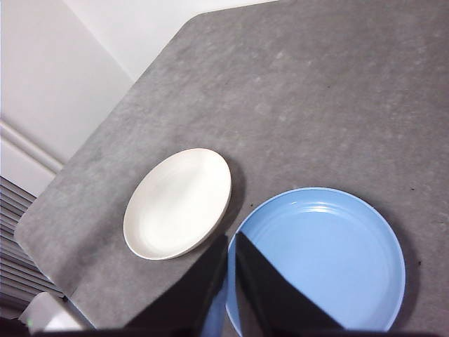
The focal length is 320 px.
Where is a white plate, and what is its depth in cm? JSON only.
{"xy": [178, 203], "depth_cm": 52.0}
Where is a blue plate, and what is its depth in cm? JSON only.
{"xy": [331, 245], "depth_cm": 36.9}
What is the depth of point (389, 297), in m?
0.305
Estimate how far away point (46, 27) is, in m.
1.143
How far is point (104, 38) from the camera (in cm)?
125.5
